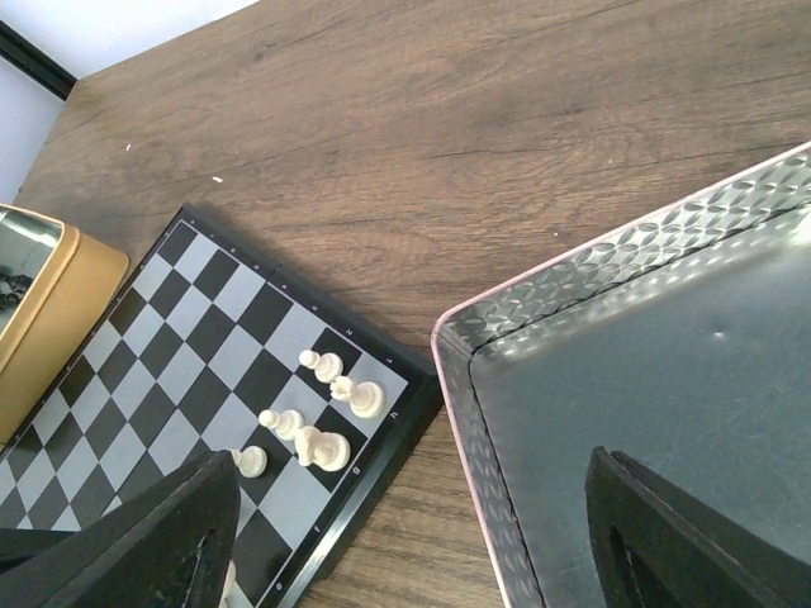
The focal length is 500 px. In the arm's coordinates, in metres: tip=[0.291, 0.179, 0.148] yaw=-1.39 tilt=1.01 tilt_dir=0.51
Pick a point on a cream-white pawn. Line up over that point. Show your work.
Cream-white pawn: pixel (325, 450)
Where the gripper would land: (556, 526)
Error right in the picture ≈ -0.095 m
Error up in the picture ≈ 0.033 m
Picture right, in the arm's axes = (cos(yaw), sin(yaw)) = (cos(-1.39), sin(-1.39)) = (0.180, -0.984)
Picture up, in the arm's axes = (-sin(yaw), cos(yaw)) = (0.984, 0.180)
Move = error right * picture right + error up * picture up = -0.095 * (0.180, -0.984) + 0.033 * (0.984, 0.180) = (0.015, 0.099) m
Target = tip + move = (0.291, 0.179) + (0.015, 0.099) = (0.306, 0.278) m
Distance to move = sqrt(0.015^2 + 0.099^2) = 0.100 m
Lined up before moving (within 0.02 m)? 0.100 >= 0.02, so no
